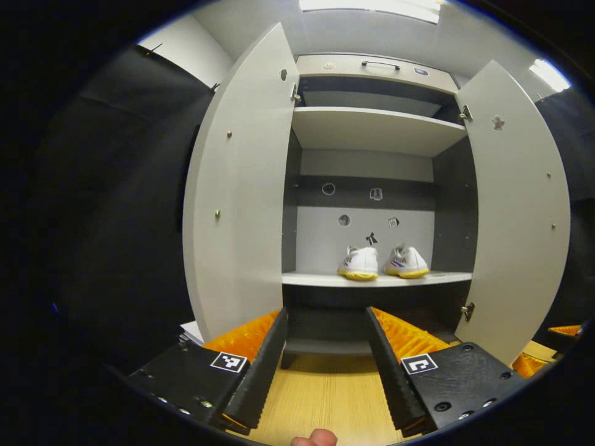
Operator: Say which is nearer to the lens: the spot at (336, 213) or the spot at (389, 341).
Robot: spot at (389, 341)
Operator: Taking the spot at (212, 284) as the reference, how far behind it is the spot at (493, 148) in depth, in meters? Number only.
Robot: 0.055
Operator: Find the distance between the spot at (372, 370) and the camera. Use meters. Number only.
Robot: 0.349
Operator: What's the as-the-crow-flies distance from the spot at (389, 341) to the spot at (336, 213), in meters? Number only.
Robot: 0.554
